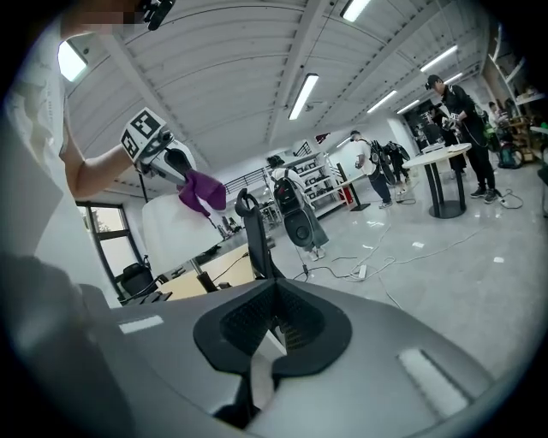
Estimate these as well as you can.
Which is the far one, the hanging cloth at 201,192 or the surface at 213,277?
The surface at 213,277 is the farther one.
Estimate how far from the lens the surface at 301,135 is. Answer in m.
Maybe 3.91 metres.
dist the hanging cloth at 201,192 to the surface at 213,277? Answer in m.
Around 0.57 metres.
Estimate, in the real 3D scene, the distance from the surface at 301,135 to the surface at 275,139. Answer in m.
Around 0.93 metres.
